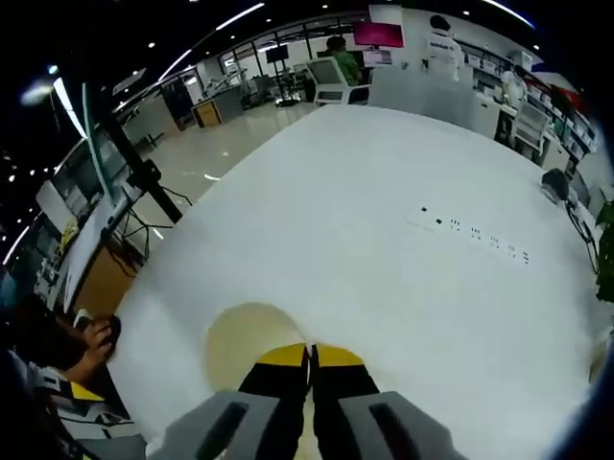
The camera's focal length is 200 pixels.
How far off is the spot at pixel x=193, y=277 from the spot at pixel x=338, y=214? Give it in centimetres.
27cm
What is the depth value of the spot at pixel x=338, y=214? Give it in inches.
13in
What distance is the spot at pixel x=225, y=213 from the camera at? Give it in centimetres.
39cm
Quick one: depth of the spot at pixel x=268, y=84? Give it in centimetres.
370cm
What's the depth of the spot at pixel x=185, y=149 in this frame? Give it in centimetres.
313cm
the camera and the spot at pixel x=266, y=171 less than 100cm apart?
yep
